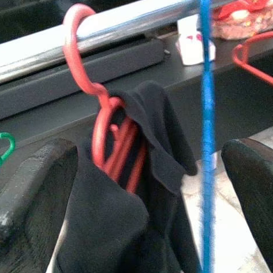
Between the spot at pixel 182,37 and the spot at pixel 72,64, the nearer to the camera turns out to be the spot at pixel 72,64.
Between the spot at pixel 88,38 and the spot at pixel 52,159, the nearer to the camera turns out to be the spot at pixel 52,159.
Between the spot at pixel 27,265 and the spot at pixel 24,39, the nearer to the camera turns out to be the spot at pixel 27,265.
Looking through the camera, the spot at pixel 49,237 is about 7cm away.
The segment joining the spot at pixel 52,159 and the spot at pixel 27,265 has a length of 3cm.
